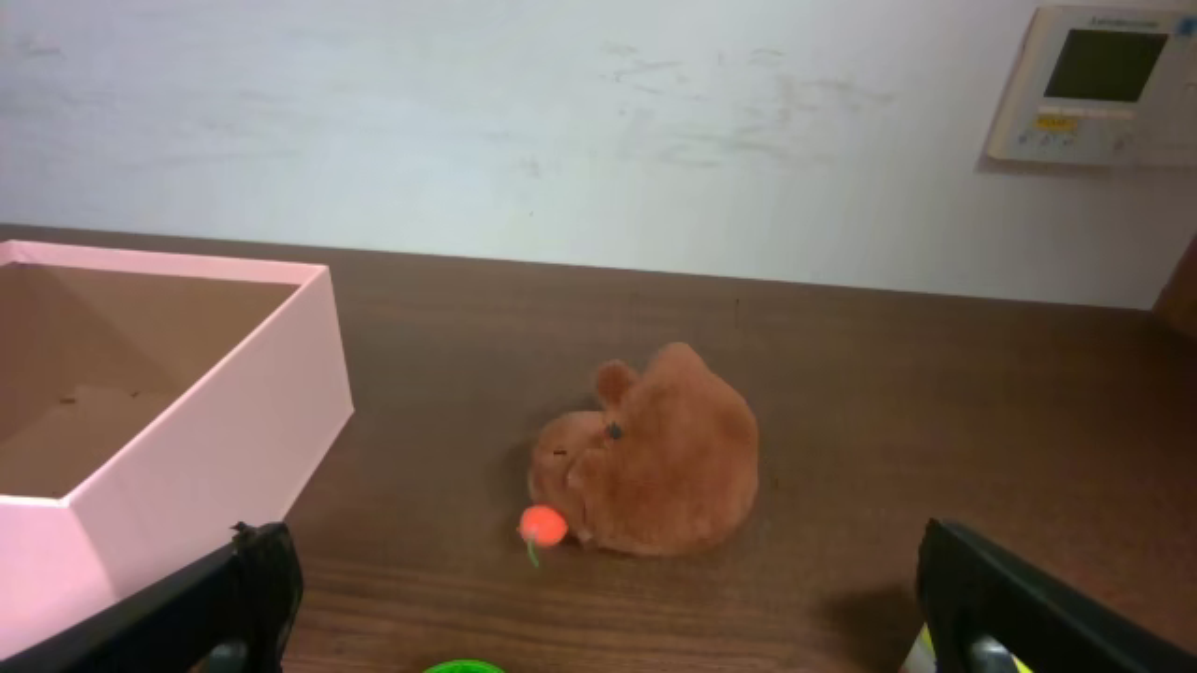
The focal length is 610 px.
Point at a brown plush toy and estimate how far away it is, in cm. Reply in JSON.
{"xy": [642, 470], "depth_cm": 27.8}
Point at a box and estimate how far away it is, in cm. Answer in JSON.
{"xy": [214, 455], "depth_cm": 25.1}
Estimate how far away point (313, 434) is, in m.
0.340
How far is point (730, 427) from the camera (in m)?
0.285
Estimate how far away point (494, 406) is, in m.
0.408
